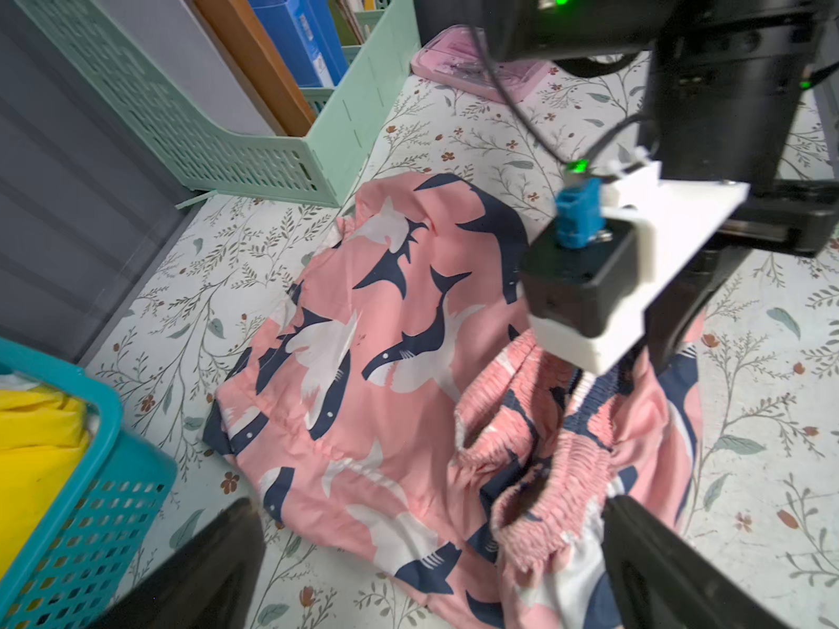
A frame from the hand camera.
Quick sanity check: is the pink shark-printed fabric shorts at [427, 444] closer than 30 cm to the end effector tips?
Yes.
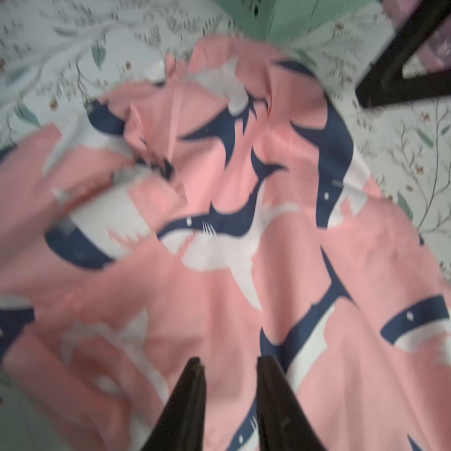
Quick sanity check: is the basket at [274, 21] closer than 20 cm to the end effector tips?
No.
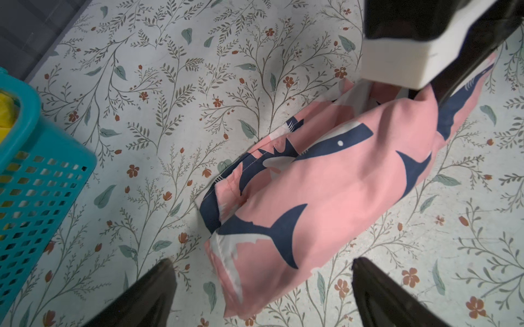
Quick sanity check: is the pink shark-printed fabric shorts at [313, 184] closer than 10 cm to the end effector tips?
Yes.
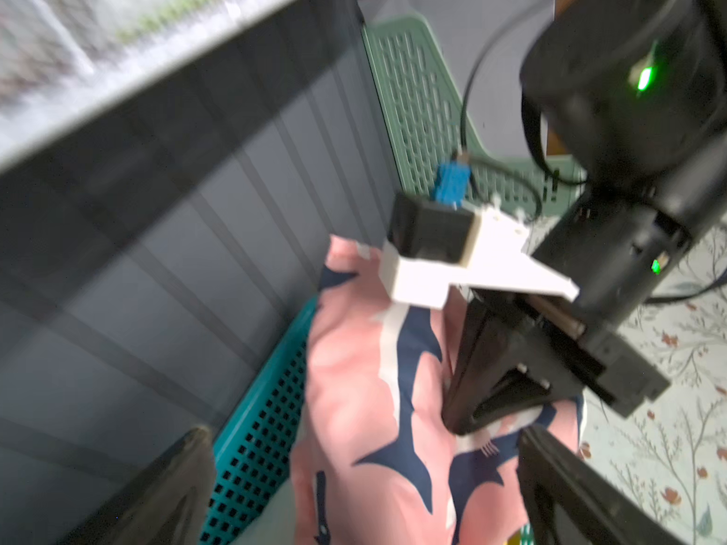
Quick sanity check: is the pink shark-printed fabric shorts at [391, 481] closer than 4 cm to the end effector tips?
No.
